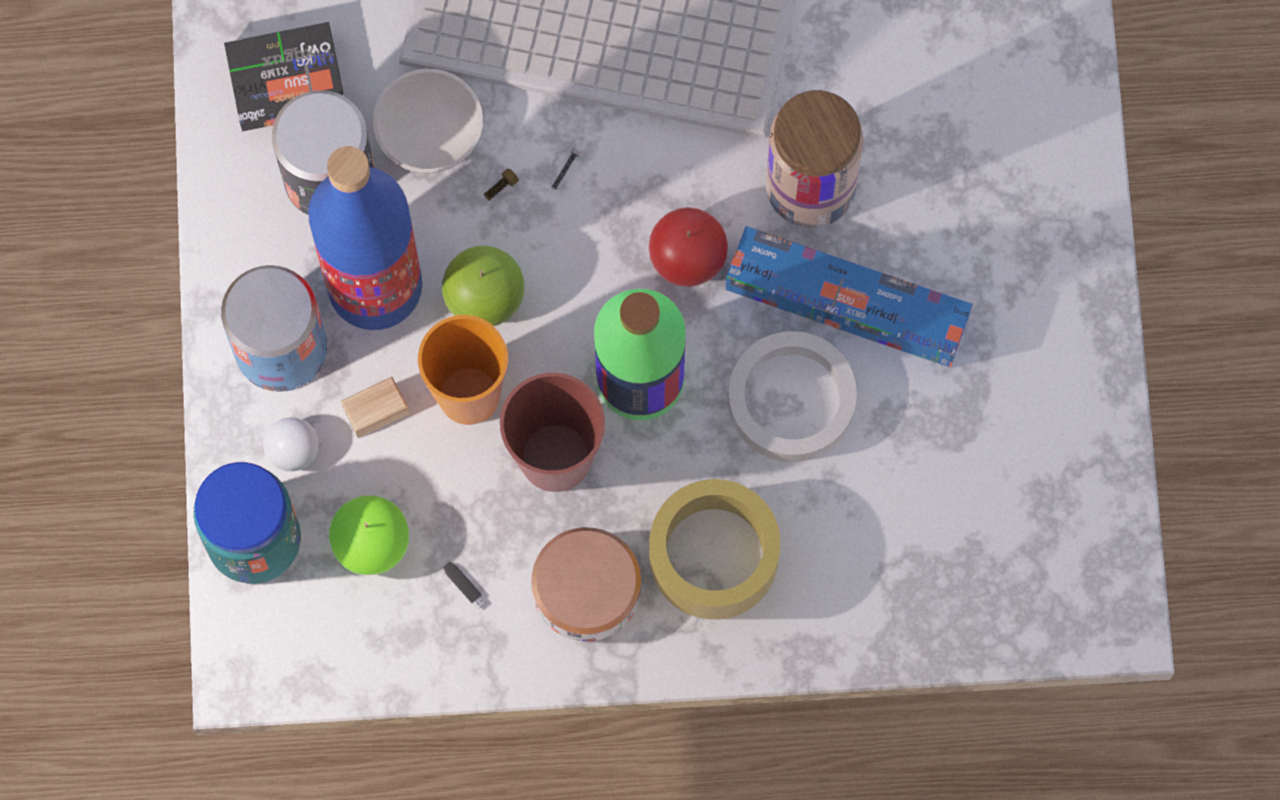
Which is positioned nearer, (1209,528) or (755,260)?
(755,260)

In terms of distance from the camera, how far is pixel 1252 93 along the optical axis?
4041 mm

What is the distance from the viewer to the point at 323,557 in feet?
10.491

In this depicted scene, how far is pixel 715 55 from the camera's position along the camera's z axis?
129.40 inches

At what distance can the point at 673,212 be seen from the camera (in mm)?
3221

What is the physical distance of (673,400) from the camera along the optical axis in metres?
3.212

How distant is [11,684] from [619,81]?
0.992 m

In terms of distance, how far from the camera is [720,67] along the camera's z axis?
10.785ft

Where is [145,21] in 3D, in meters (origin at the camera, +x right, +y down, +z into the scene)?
(-0.492, -0.376, 4.064)

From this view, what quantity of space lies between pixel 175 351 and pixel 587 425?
0.898 m

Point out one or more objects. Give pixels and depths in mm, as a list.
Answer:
- ball (290, 444): 3178 mm
- bolt (565, 168): 3274 mm

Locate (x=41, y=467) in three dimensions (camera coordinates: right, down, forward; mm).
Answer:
(-578, 65, 3946)

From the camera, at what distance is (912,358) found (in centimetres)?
323.8

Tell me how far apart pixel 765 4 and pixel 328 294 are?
0.425 meters

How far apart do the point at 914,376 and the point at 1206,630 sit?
779mm

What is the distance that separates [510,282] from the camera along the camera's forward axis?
3.200m

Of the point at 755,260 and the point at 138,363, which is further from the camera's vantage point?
the point at 138,363

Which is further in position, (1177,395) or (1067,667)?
(1177,395)
